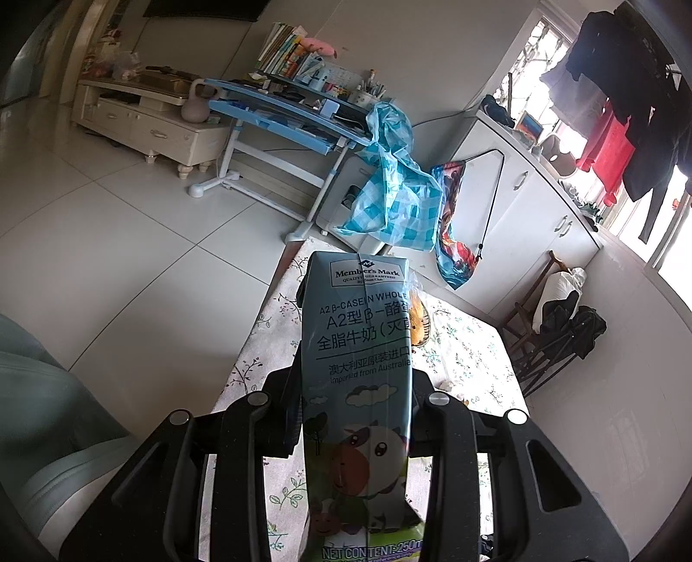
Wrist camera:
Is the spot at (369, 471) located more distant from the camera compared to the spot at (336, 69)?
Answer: nope
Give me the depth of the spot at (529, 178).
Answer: I'd say 41.2 in.
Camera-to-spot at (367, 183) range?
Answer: 42.3 in or so.
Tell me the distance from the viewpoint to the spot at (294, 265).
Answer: 15.2 in or so.
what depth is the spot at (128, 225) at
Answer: It's roughly 30.7 in from the lens.
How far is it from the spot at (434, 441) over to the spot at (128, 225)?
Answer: My estimate is 46.0 in.
